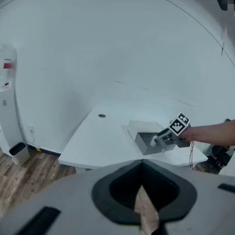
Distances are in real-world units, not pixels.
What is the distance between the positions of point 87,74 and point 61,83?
0.836ft

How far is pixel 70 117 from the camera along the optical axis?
86.2 centimetres

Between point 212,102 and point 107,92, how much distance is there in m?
1.450

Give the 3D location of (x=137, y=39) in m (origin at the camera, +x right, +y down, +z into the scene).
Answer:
(0.137, -0.686, 0.597)

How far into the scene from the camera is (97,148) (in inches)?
15.82

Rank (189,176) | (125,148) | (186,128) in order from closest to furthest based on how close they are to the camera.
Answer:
1. (189,176)
2. (186,128)
3. (125,148)

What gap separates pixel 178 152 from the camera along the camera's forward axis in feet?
1.417

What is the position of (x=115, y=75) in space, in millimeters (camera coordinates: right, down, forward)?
(-28, -362, 727)

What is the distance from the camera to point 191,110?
0.831m

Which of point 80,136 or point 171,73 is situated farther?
point 171,73

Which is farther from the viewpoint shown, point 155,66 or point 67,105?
point 67,105

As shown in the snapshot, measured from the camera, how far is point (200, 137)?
0.839 feet

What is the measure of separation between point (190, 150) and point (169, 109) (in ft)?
1.653

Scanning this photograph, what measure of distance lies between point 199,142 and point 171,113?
101.1 centimetres

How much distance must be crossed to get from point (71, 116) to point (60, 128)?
8.36 inches

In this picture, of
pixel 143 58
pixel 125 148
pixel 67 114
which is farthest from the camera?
pixel 67 114

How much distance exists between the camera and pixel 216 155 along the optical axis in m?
0.872

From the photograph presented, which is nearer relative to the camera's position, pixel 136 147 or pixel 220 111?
pixel 136 147

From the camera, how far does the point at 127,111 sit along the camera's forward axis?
84.4cm

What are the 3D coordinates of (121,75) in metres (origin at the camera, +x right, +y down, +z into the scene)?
(0.026, -0.365, 0.725)

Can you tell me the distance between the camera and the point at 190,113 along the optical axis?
2.766 ft

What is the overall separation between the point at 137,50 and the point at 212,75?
1055mm

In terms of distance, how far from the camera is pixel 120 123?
0.692 metres
